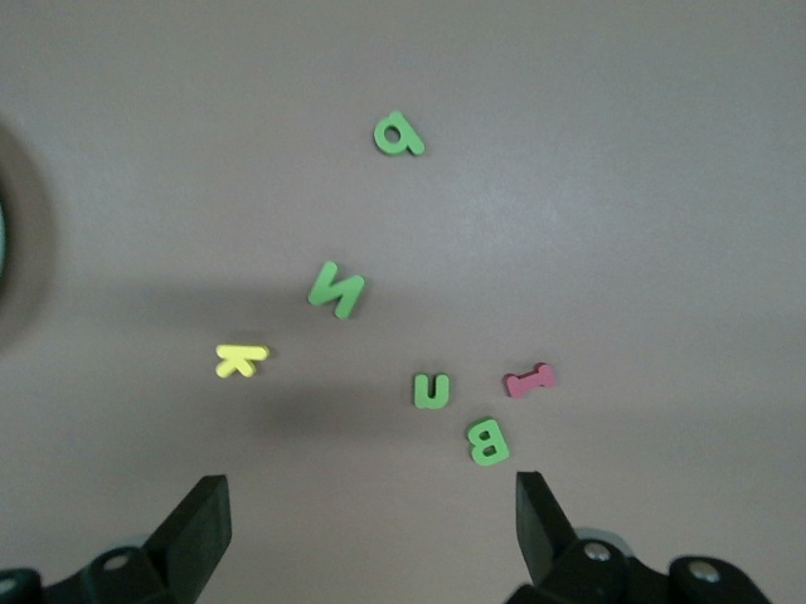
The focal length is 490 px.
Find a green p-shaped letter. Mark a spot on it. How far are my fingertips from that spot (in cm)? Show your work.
Where the fingertips would meet: at (373, 481), depth ≈ 16.4 cm
Green p-shaped letter: at (396, 122), depth ≈ 31.6 cm
Ahead = object depth - fingertip depth = 31.6 - 16.4 = 15.2 cm
Right of the fingertips ≈ 0.5 cm
Down from the fingertips ≈ -17.8 cm
Straight-line distance = √(ahead² + right² + down²) = √(15.2² + 0.5² + (-17.8)²) = 23.4 cm
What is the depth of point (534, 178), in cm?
32.6
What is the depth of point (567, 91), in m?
0.32
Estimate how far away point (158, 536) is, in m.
0.11
